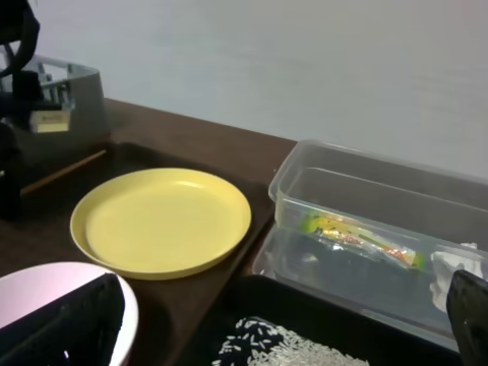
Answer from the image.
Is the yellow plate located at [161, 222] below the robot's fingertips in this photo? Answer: No.
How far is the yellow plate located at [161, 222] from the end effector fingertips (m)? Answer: 0.307 m.
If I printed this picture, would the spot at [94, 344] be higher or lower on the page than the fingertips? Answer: Lower.
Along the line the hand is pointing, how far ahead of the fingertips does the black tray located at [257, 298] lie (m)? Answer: 0.145 m.
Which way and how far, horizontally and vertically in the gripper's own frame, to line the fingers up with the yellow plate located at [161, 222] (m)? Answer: 0.134 m left and 0.125 m down.
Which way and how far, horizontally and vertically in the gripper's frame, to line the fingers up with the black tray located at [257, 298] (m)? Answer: 0.019 m left and 0.139 m down.
